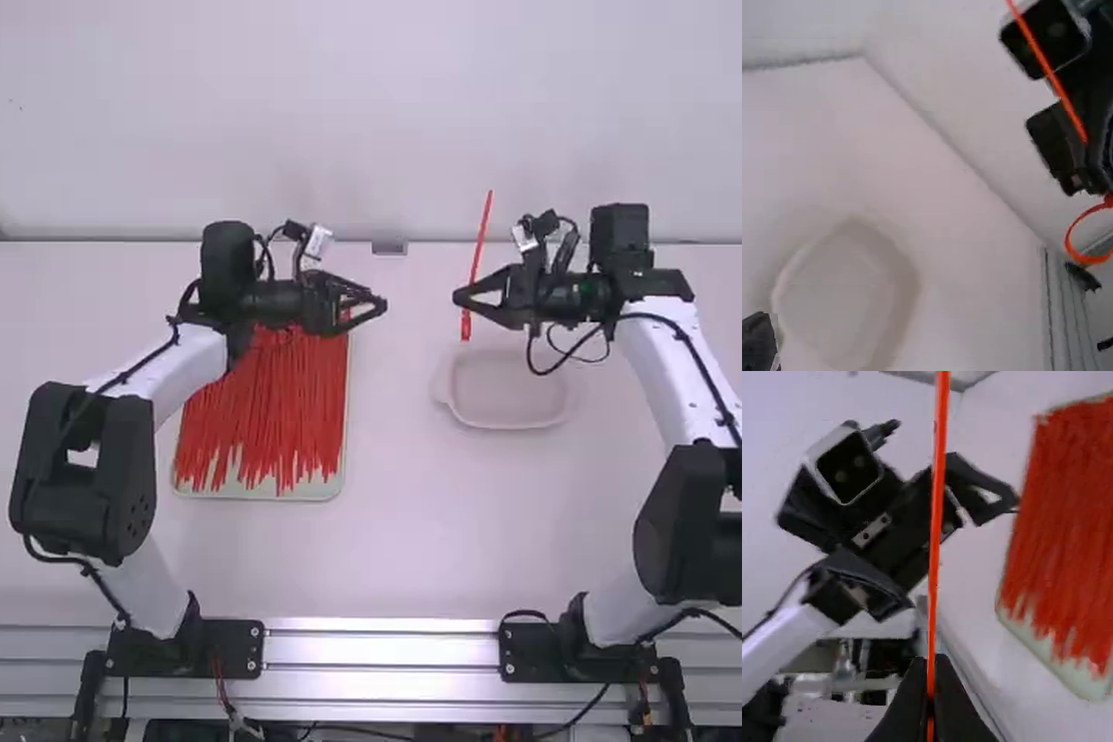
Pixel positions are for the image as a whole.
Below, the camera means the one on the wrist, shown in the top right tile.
[request] How far would I have to move to get from the spot at (984, 0) to the white bowl at (848, 306) in a straight line? Answer in a sentence.
[reply] Taking depth into account, the spot at (984, 0) and the white bowl at (848, 306) are 27.9 inches apart.
[request] Estimate how far from the lens the white bowl at (848, 306) is. Answer in a sentence.
[reply] Looking through the camera, the white bowl at (848, 306) is about 15.2 inches away.
[request] How far off is the spot at (863, 21) from whoever took this picture? Tell me briefly.
[reply] The spot at (863, 21) is at a depth of 30.6 inches.
[request] In this image, which is closer: the spot at (906, 321) or the spot at (984, 0)? Answer in a sentence.
[reply] When the spot at (906, 321) and the spot at (984, 0) are compared by distance to the camera, the closer is the spot at (906, 321).
[request] What's the range from the camera to the spot at (900, 284)? Answer in a sentence.
[reply] In camera coordinates, the spot at (900, 284) has a depth of 17.6 inches.
[request] Taking 5.7 inches as the threshold, is the spot at (1111, 67) beyond it from the camera? Answer yes or no.
[reply] yes
[request] How far off is the spot at (1024, 368) from whoever took this picture? Answer in a sentence.
[reply] Seen from the camera, the spot at (1024, 368) lies at a depth of 21.0 inches.
[request] please estimate depth for the spot at (1100, 236)
Tell me briefly.
[reply] The depth of the spot at (1100, 236) is 36.3 inches.
